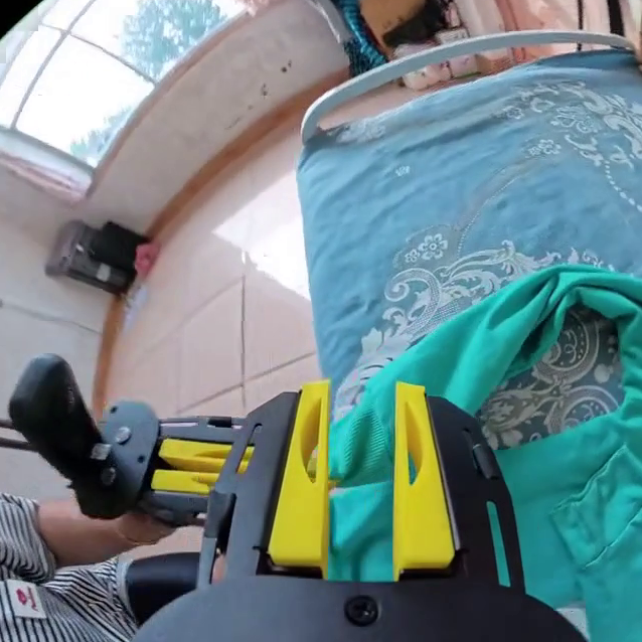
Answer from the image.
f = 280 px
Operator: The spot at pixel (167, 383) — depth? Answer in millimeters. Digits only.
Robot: 2333
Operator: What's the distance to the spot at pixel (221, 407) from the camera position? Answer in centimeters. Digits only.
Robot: 175.0
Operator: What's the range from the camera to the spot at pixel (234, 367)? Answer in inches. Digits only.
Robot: 71.4
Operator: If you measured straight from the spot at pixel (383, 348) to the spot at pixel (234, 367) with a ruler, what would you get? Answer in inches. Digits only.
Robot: 61.3
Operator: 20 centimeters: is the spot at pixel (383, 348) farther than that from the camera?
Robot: Yes.
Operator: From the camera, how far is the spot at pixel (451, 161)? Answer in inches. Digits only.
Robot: 19.8
